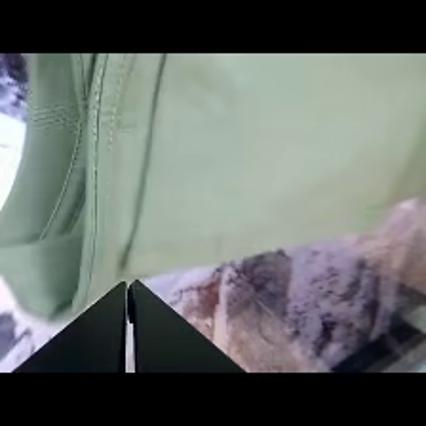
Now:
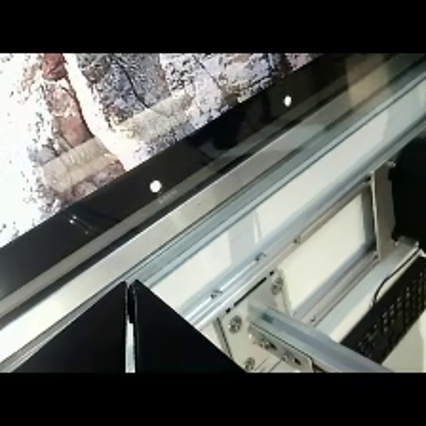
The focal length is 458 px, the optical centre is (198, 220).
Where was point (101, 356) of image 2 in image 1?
on the gripper
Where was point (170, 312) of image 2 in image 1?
on the gripper
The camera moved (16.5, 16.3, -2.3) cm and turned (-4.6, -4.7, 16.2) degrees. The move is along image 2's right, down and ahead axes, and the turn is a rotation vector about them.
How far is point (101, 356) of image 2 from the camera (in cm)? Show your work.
In image 1: it moves with the camera, so can't triangulate
Estimated depth ≈ 10.7 cm
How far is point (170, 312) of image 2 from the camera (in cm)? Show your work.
In image 1: it moves with the camera, so can't triangulate
Estimated depth ≈ 13.3 cm
